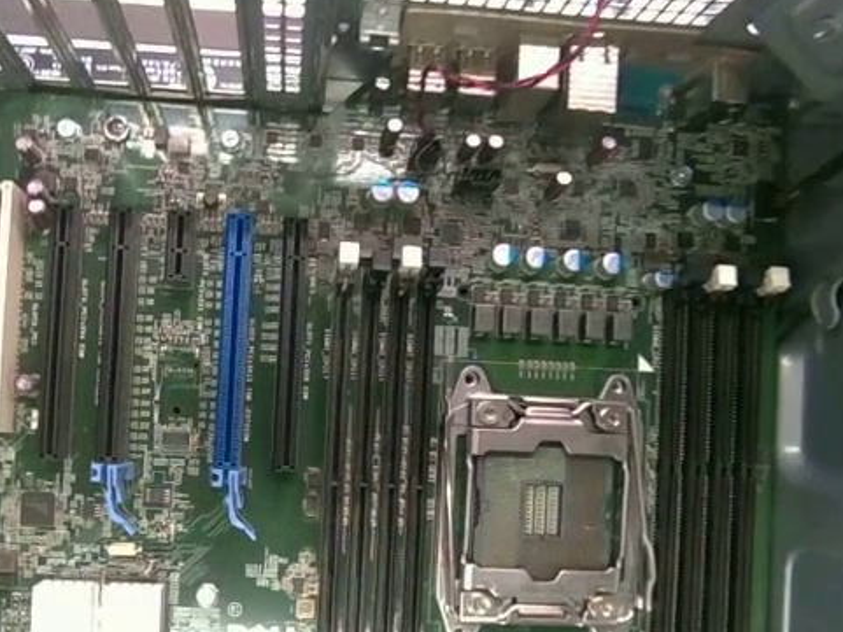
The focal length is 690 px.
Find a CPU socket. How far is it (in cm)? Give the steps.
Position in the image: (542, 496)
Endpoints: (542, 624), (547, 398)
Size in the image = √((547 − 542)² + (624 − 398)²) = 226 px
True size ≈ 8.2 cm
Depth = focal length × true size ÷ size in the image = 690 × 8.2 ÷ 226 = 25.0 cm
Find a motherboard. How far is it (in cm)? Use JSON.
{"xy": [398, 393], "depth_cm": 25.0}
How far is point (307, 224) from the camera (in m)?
0.24
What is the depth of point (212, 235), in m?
0.25
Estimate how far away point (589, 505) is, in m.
0.25
